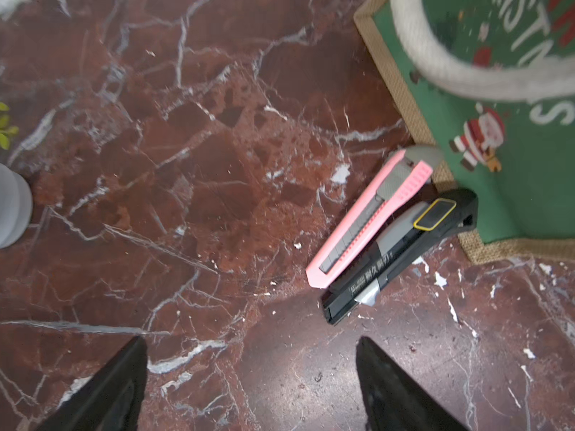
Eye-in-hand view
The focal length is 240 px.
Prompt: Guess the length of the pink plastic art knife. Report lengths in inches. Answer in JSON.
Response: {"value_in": 6.2}

